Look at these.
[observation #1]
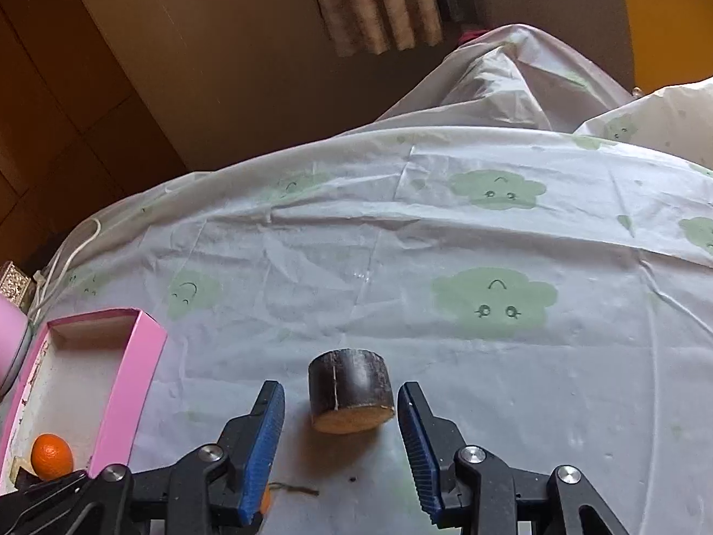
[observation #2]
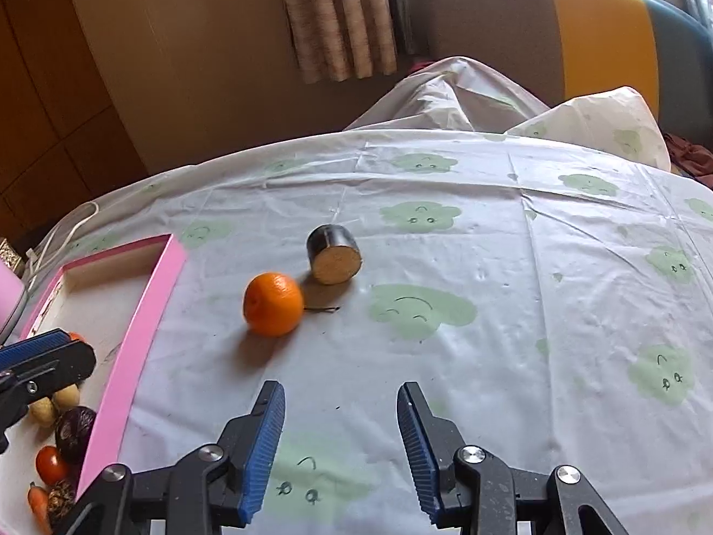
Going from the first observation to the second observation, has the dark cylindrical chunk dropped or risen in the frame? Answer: risen
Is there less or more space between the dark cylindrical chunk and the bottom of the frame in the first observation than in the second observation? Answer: less
